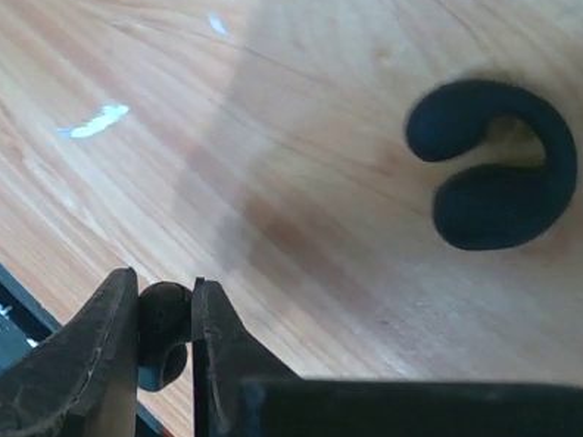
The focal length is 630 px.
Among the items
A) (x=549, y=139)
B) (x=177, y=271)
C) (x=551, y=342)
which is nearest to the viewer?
(x=549, y=139)

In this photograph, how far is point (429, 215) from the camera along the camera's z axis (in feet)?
0.401

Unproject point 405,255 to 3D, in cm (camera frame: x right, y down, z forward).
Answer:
(2.2, 0.7, 13.0)

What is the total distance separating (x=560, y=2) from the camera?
9.2cm

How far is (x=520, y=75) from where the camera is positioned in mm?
100

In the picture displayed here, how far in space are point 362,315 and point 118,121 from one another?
0.076 m

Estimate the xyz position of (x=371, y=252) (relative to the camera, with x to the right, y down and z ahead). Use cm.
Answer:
(1.6, 0.7, 13.4)

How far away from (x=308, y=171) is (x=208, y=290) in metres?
0.032

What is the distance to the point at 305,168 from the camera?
0.433ft

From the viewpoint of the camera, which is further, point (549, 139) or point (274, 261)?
point (274, 261)

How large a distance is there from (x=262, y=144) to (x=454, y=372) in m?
0.063

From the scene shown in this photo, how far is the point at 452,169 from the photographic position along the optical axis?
0.376 ft

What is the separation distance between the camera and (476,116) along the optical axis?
0.327 ft

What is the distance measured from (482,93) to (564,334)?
0.160 ft

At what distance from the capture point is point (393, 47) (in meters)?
0.108

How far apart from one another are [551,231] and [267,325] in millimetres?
79

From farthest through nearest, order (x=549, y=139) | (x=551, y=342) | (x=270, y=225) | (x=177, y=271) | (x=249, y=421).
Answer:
1. (x=177, y=271)
2. (x=270, y=225)
3. (x=551, y=342)
4. (x=549, y=139)
5. (x=249, y=421)

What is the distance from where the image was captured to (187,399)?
0.214 m

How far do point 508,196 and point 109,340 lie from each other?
0.214 ft

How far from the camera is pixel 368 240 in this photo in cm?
13.3

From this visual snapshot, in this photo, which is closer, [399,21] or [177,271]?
[399,21]

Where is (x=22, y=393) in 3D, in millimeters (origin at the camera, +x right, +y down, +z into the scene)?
(-33, 22, 74)
